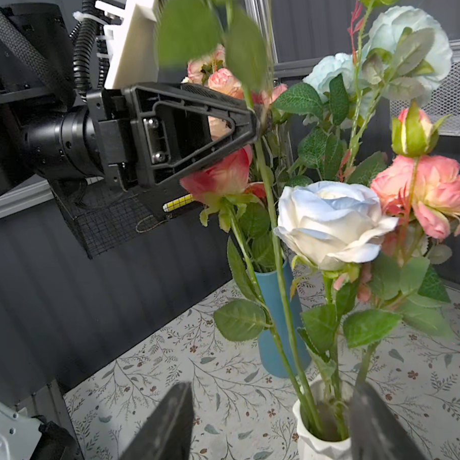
So if the serrated leaf at 241,317 were to go to where the white vase at 325,458 is, what's that move in the camera's left/right, up/down and forward/back?
Right by 7.2 centimeters; down by 11.5 centimeters; forward by 0.6 centimeters
Do you think the serrated leaf at 241,317 is too wide for the gripper fingers if they open to 7 centimeters?
No
